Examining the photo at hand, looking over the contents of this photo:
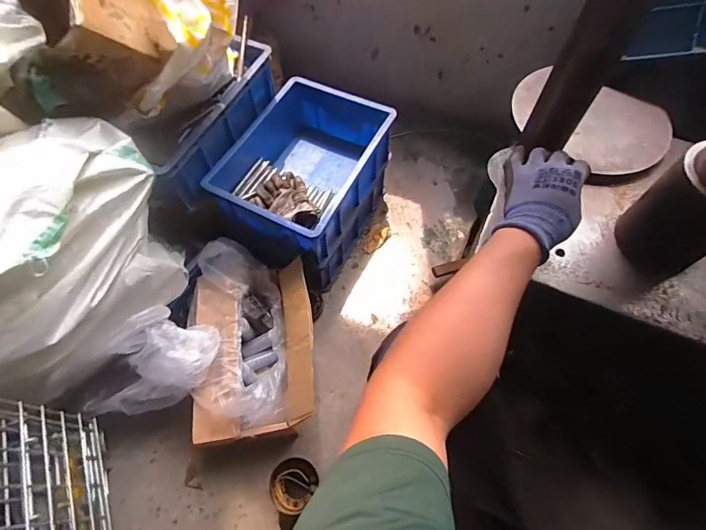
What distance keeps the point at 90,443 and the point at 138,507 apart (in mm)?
201

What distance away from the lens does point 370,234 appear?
111.1cm

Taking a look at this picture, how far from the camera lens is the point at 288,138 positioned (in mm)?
1104

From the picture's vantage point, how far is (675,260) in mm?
525

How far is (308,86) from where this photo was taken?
3.338 ft

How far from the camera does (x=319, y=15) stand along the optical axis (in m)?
1.227

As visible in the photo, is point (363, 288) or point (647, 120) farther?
point (363, 288)

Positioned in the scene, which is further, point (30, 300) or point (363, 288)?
point (363, 288)

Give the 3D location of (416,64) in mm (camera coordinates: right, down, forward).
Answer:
(193, -608, 1220)

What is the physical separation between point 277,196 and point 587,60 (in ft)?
2.101

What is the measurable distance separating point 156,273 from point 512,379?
2.619 ft

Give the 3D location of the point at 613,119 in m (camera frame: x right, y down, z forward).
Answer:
(0.430, -0.240, 0.665)

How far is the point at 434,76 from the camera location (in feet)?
4.021

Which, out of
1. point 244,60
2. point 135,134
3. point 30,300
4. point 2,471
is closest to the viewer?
point 2,471

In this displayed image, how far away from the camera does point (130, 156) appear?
2.278ft

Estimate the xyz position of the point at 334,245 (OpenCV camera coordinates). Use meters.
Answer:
(-0.044, -0.045, 0.932)

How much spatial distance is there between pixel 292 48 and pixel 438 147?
58.7 cm

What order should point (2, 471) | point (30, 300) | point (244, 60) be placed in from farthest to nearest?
point (244, 60) → point (30, 300) → point (2, 471)

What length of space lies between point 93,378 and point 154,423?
16.05 inches

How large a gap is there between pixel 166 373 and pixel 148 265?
0.208m

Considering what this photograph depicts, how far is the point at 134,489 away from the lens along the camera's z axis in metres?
0.841

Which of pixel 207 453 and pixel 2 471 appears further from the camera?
pixel 207 453

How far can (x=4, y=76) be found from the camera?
617 millimetres
